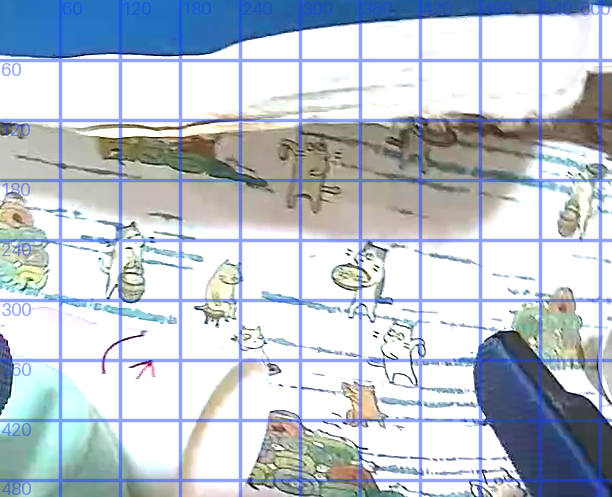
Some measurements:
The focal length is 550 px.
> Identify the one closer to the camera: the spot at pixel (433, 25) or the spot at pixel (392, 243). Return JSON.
{"result": "spot at pixel (433, 25)"}
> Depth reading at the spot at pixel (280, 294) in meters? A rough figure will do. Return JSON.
{"result_m": 0.36}
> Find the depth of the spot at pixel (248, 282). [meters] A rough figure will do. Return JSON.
{"result_m": 0.36}
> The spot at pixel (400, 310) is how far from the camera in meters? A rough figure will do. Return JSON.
{"result_m": 0.37}
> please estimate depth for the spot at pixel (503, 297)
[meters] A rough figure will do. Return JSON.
{"result_m": 0.38}
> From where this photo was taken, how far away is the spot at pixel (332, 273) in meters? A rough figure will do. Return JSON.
{"result_m": 0.36}
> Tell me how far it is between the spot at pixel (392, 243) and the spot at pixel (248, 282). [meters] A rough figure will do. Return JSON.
{"result_m": 0.10}
